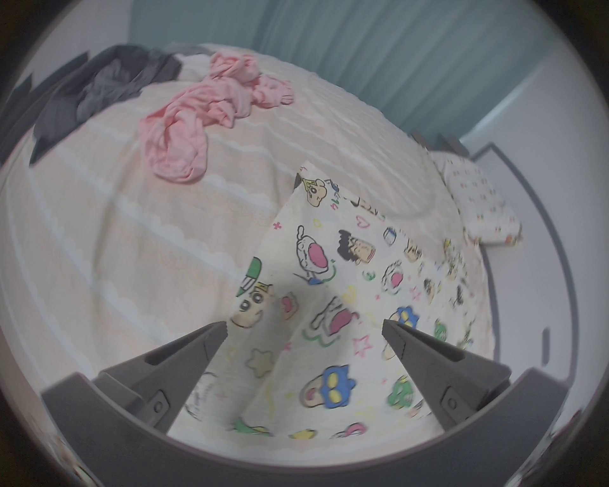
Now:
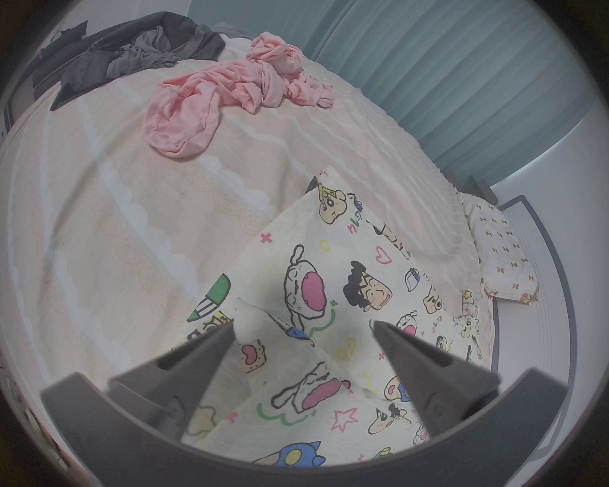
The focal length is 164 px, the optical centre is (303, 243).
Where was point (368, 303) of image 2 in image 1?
[358, 258]
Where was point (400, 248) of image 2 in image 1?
[375, 214]
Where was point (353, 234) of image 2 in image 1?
[336, 210]
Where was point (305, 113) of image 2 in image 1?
[273, 115]
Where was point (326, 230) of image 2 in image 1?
[315, 212]
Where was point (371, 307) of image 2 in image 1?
[360, 260]
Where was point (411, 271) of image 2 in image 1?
[388, 229]
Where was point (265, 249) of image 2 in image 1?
[278, 233]
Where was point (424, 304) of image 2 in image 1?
[406, 254]
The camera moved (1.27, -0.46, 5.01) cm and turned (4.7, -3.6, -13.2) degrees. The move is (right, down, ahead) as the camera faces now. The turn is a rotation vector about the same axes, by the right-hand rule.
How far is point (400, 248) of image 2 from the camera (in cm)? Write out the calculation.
Same point in image 1: (375, 214)
Lens distortion: too large to triangulate
Depth ≈ 18.2 cm
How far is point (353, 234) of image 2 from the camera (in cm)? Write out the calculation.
Same point in image 1: (336, 210)
Lens distortion: small
Without the rotation = (336, 210) rotated by (-4.7, 3.6, 13.2) degrees = (352, 233)
Parallax in x = 352 - 353 = -1 px, too small to triangulate
Depth ≈ 16.0 cm
